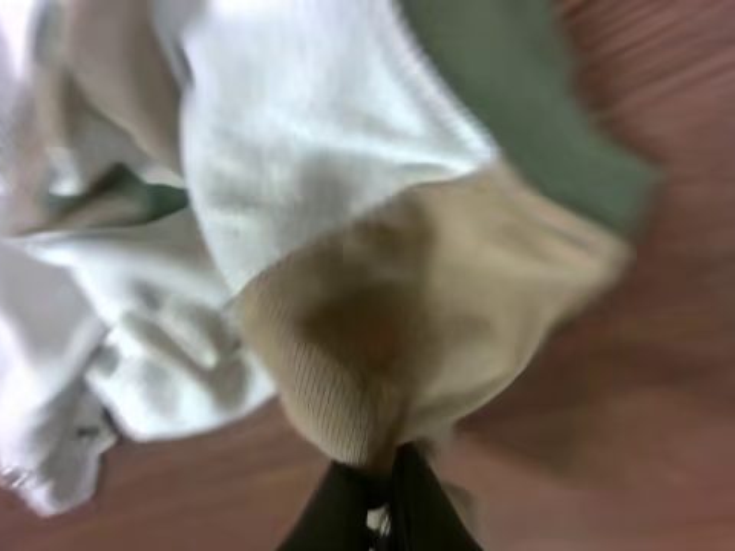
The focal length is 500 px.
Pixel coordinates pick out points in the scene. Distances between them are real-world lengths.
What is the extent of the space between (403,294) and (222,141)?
0.050 metres

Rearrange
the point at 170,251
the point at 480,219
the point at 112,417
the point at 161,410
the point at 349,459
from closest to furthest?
the point at 349,459 < the point at 480,219 < the point at 170,251 < the point at 161,410 < the point at 112,417

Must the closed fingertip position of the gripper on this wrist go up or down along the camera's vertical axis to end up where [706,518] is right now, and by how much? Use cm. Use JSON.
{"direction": "down", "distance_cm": 2.7}

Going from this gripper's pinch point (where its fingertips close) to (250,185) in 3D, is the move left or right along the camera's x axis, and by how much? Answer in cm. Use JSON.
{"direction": "left", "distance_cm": 2.9}

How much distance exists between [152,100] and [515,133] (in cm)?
7.3

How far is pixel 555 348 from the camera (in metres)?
0.119

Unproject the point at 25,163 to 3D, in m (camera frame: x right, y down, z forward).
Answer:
(-0.074, -0.024, 0.109)

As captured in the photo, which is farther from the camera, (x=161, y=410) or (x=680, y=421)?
(x=161, y=410)

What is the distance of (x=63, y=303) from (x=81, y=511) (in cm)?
17.3

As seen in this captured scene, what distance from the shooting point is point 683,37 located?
8.5 centimetres

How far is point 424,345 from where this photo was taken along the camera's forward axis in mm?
107

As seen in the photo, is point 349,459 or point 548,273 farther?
point 548,273

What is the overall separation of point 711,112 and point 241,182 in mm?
93

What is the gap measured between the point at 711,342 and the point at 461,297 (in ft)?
0.180

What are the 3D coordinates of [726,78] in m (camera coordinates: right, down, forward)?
(0.064, -0.035, 0.084)

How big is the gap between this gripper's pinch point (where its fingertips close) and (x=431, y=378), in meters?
0.019

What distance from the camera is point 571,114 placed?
9.3 centimetres

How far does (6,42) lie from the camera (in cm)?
13.5

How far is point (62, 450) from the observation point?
197 mm

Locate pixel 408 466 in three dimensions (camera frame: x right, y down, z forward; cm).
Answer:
(0.6, 2.9, 7.6)

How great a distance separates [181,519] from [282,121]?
0.197 meters

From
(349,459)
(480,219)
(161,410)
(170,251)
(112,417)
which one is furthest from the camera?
(112,417)

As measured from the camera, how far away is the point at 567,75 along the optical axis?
3.61 inches

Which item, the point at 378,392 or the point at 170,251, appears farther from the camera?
the point at 170,251

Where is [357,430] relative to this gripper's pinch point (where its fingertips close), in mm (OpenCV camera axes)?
(-5, -7, -6)

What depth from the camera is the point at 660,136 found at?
3.63 inches

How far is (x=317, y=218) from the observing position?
0.108 metres
